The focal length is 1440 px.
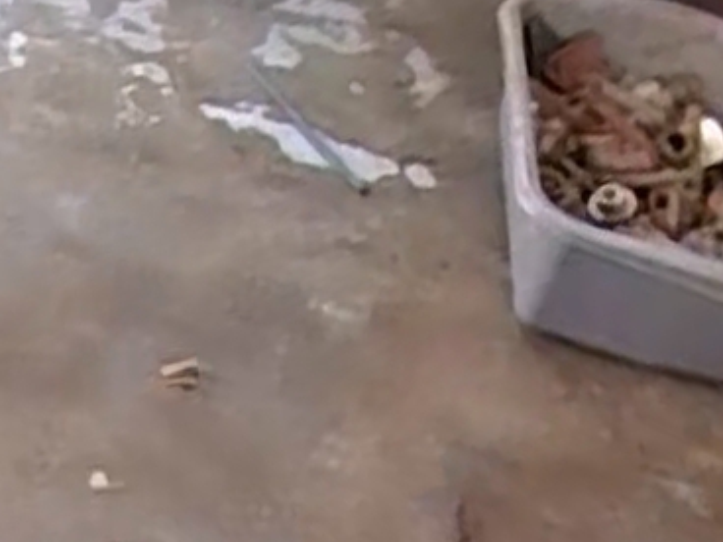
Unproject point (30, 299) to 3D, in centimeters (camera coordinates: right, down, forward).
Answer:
(-21.2, 2.0, 92.0)

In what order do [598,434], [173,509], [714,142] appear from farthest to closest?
[714,142]
[598,434]
[173,509]

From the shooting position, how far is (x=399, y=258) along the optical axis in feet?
3.461

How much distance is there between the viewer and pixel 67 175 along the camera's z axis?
3.334 ft

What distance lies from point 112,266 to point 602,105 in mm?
381

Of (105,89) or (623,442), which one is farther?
(105,89)

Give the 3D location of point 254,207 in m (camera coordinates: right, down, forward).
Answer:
(-0.077, -0.046, 1.049)

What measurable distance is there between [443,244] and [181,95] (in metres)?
0.231

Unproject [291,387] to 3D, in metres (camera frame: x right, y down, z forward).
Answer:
(-0.045, 0.074, 0.936)

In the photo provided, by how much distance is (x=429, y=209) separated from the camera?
1.101 metres

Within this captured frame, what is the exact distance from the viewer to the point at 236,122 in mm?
1121

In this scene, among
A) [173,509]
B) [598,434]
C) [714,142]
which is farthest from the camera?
[714,142]

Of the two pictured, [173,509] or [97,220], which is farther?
[97,220]

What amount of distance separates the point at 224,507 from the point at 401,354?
18.6cm

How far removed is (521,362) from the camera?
1.006 metres

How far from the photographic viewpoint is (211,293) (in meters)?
0.975

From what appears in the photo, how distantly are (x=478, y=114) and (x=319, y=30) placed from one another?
0.500 ft

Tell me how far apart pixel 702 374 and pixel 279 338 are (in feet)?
0.894

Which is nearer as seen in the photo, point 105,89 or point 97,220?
point 97,220

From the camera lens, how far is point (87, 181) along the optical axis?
3.348ft

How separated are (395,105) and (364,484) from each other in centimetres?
38.4

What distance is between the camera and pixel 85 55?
1.131 m

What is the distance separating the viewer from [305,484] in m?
0.886
